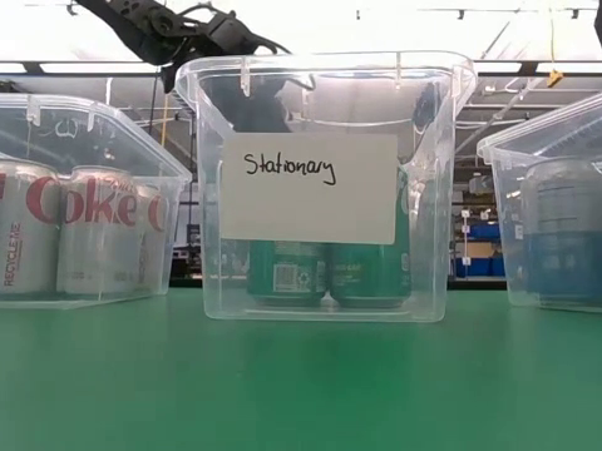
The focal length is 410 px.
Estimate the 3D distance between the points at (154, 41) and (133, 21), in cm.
3.2
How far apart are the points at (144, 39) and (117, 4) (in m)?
0.049
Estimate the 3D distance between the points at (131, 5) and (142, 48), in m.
0.051
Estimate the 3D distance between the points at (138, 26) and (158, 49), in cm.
3.4
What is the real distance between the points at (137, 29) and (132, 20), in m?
0.011
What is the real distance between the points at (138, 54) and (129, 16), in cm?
6.0
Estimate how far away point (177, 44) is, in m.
0.543
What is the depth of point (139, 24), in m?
0.514
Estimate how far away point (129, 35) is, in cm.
53.4
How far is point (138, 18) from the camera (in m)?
0.513
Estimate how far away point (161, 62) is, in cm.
57.2
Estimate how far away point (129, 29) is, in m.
0.522
